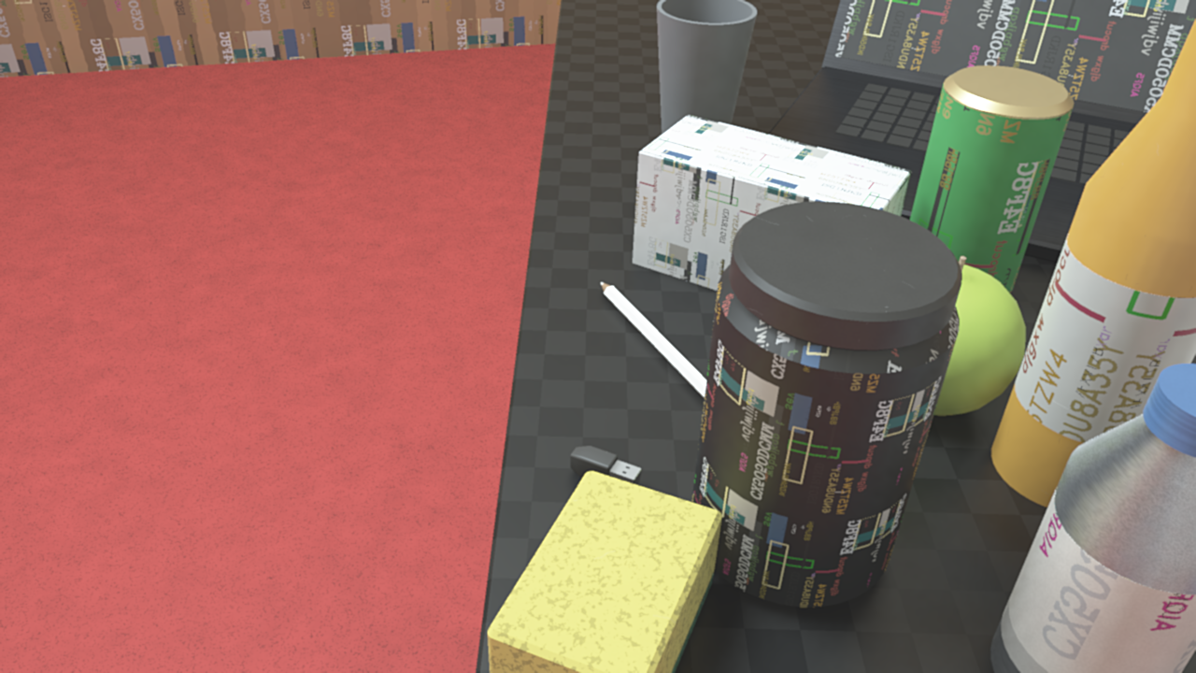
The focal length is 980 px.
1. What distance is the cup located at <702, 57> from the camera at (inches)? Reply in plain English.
I'd say 26.4 inches.
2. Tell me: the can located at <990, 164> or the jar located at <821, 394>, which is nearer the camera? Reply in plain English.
It's the jar.
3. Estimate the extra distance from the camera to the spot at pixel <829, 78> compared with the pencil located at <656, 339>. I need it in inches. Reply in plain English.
Around 11.9 inches deeper.
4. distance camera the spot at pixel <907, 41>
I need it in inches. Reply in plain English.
32.3 inches or so.
